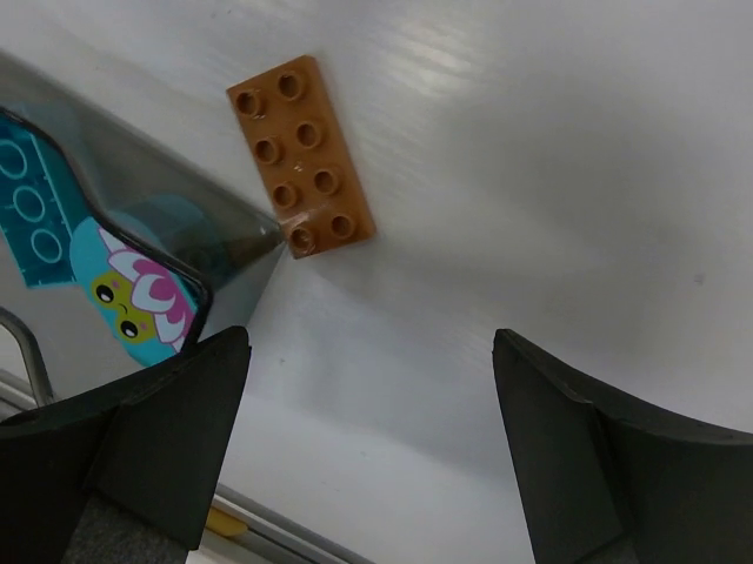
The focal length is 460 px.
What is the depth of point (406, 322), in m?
0.18
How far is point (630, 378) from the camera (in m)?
0.17
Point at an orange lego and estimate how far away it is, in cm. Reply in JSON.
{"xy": [284, 108], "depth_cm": 15.4}
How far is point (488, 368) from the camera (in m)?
0.18
